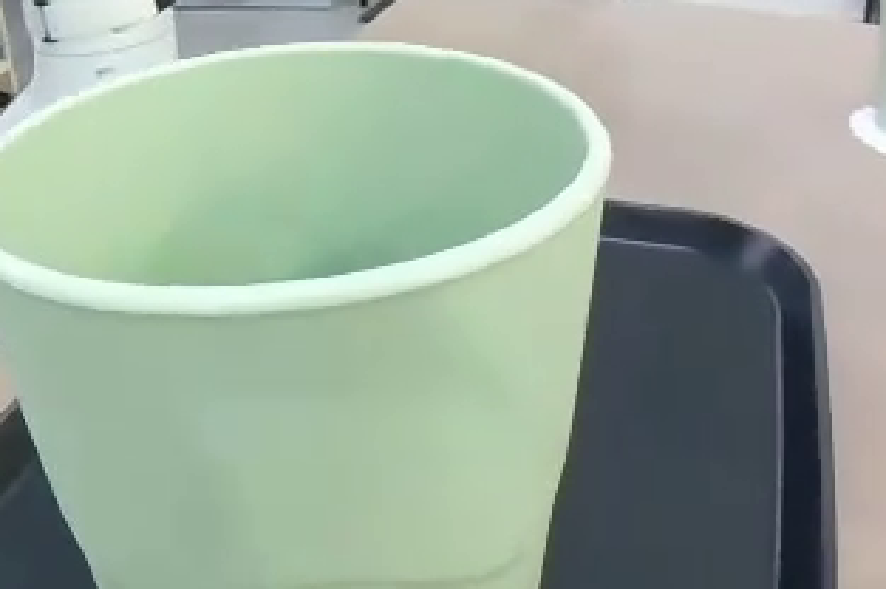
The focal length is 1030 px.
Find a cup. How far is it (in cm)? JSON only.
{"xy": [233, 244], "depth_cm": 18.3}
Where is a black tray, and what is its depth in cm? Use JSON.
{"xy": [692, 522], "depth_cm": 28.8}
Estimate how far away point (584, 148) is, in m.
0.128
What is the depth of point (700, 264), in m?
0.408
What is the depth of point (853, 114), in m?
0.547
